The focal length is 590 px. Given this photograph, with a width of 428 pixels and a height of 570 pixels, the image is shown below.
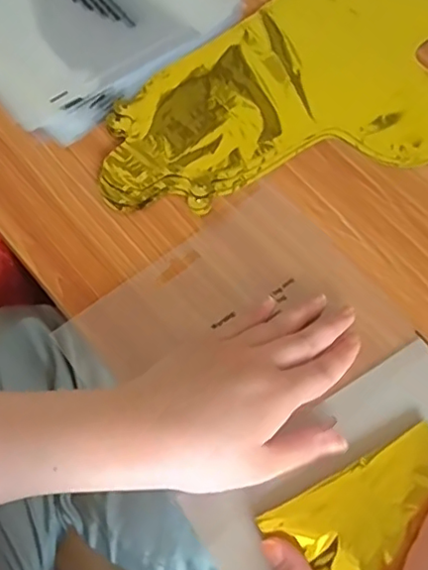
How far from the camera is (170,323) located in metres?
0.391

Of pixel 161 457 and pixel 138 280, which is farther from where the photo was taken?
pixel 138 280

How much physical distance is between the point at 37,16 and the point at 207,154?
18.7 cm

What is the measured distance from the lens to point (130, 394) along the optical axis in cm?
33.9

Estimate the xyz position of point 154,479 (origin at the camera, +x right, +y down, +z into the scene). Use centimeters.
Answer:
(-3.3, 10.7, 32.3)

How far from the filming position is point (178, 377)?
1.138 ft

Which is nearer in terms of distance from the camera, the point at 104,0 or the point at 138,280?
the point at 138,280

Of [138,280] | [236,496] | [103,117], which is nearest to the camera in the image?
[236,496]

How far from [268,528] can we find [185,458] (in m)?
0.068

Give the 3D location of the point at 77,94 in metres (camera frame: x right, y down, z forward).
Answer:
(-0.106, -0.148, 0.451)

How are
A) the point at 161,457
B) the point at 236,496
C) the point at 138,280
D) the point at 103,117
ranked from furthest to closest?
the point at 103,117
the point at 138,280
the point at 236,496
the point at 161,457

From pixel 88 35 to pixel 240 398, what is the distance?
0.325 meters

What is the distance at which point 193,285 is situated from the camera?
0.405 meters

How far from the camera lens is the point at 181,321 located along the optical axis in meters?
0.392

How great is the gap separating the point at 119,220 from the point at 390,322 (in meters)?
0.200

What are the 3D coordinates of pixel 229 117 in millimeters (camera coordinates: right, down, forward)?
(11, -129, 456)

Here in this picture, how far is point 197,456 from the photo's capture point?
32.6 cm

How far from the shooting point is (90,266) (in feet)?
1.323

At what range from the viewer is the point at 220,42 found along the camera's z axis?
1.575 ft

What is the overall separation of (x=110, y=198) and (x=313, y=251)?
5.92 inches

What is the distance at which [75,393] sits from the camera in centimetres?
33.9

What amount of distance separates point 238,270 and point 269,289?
1.02 inches

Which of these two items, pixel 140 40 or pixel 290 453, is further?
pixel 140 40
